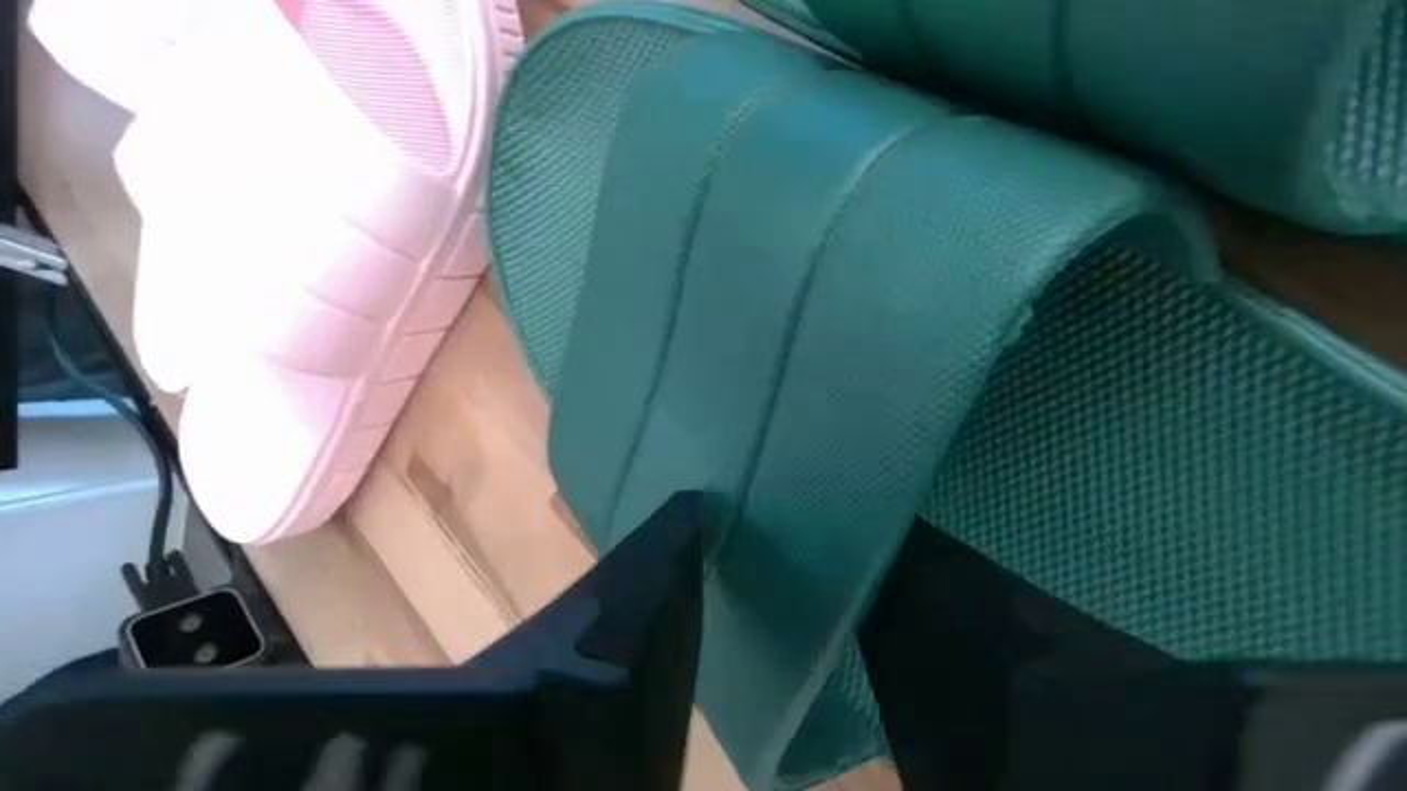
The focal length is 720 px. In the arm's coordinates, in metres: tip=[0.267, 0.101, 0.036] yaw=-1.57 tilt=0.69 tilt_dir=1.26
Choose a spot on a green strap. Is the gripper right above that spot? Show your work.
Green strap: at (882, 330)
Spot straight below the gripper: (782, 520)
Offset right in the picture ≈ 0.022 m
Offset up in the picture ≈ 0.030 m
Picture right, in the arm's axes = (cos(yaw), sin(yaw)) = (cos(-1.57), sin(-1.57)) = (0.001, -1.000)
Picture up, in the arm's axes = (-sin(yaw), cos(yaw)) = (1.000, 0.001)
Move = offset right * picture right + offset up * picture up = 0.022 * (0.001, -1.000) + 0.030 * (1.000, 0.001) = (0.030, -0.022) m
Target = tip + move = (0.267, 0.101) + (0.030, -0.022) = (0.297, 0.079) m
Distance to move = sqrt(0.030^2 + (-0.022)^2) = 0.037 m
Lined up (within 0.02 m)? 0.037 >= 0.02, so no
